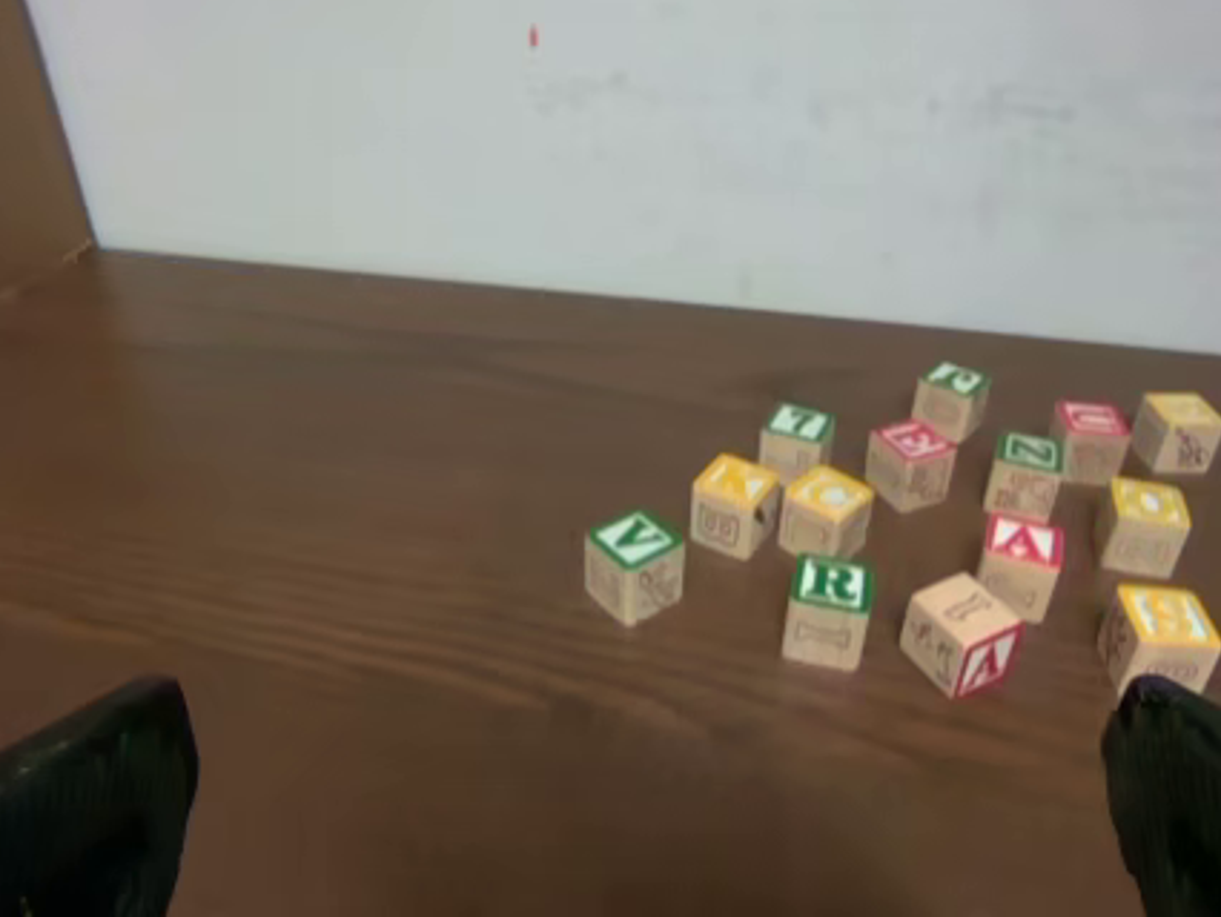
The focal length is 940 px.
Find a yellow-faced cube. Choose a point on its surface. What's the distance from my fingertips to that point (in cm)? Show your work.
Where the fingertips would meet: pixel (633, 732), depth: about 9.5 cm
Yellow-faced cube: pixel (735, 488), depth: about 40.7 cm
Forward = object depth - fingertip depth = 40.7 - 9.5 = 31.2 cm
Right of the fingertips: about 4.1 cm
Down from the fingertips: about 0.4 cm
Distance = sqrt(forward^2 + right^2 + down^2) = sqrt(31.2^2 + 4.1^2 + 0.4^2) = 31.5 cm
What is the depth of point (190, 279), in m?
0.661
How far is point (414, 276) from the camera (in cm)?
67.2
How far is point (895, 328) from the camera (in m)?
0.609
